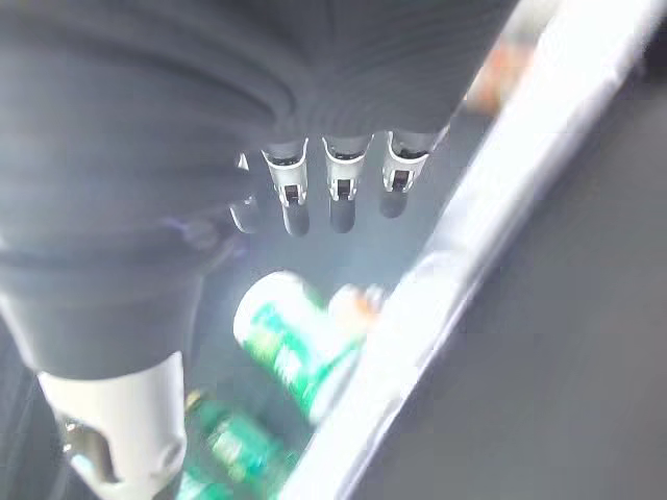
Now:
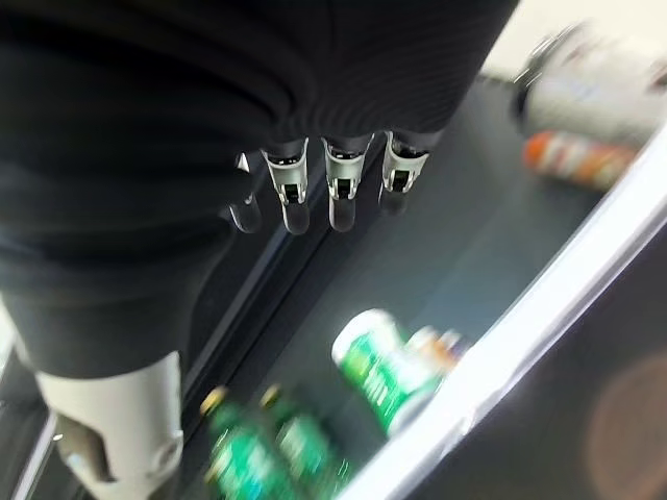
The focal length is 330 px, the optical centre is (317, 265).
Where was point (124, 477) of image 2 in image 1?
on the gripper
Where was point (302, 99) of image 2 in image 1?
on the gripper
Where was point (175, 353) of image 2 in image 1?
on the gripper
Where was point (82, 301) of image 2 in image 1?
on the gripper
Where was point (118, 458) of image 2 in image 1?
on the gripper
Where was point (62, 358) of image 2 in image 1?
on the gripper
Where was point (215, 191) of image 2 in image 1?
on the gripper
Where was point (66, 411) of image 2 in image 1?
on the gripper
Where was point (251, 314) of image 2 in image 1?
hidden
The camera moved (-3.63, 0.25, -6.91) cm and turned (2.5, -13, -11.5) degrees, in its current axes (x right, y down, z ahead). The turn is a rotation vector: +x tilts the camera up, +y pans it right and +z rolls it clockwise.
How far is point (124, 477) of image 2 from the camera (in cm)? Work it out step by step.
Same point in image 1: it moves with the camera, so can't triangulate
Depth by eye ~ 7.3 cm
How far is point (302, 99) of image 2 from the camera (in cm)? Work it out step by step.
Same point in image 1: it moves with the camera, so can't triangulate
Depth by eye ~ 6.2 cm
